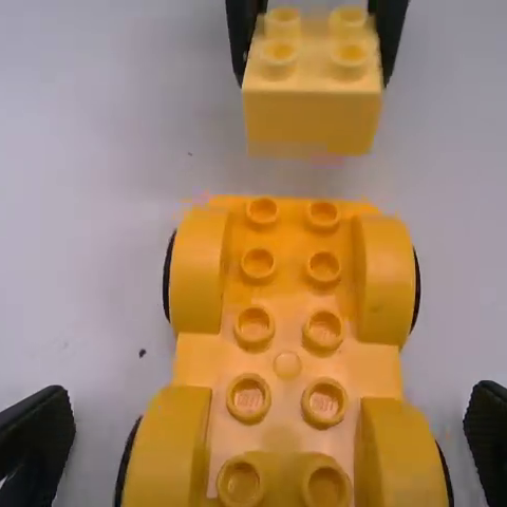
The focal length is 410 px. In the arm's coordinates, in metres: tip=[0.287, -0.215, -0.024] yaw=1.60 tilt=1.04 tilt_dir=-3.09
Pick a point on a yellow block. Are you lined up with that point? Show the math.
Yellow block: pixel (313, 78)
Spot straight below the gripper: (270, 407)
Gap right in the image ≈ 0.012 m
Gap up in the image ≈ 0.066 m
Image right, in the arm's axes = (cos(yaw), sin(yaw)) = (cos(1.60), sin(1.60)) = (-0.029, 1.000)
Image up, in the arm's axes = (-sin(yaw), cos(yaw)) = (-1.000, -0.029)
Move = gap right * image right + gap up * image up = 0.012 * (-0.029, 1.000) + 0.066 * (-1.000, -0.029) = (-0.066, 0.010) m
Goal = tip + move = (0.287, -0.215) + (-0.066, 0.010) = (0.221, -0.205) m
Distance to move = sqrt((-0.066)^2 + 0.010^2) = 0.067 m
Lined up (within 0.02 m)? 0.067 >= 0.02, so no
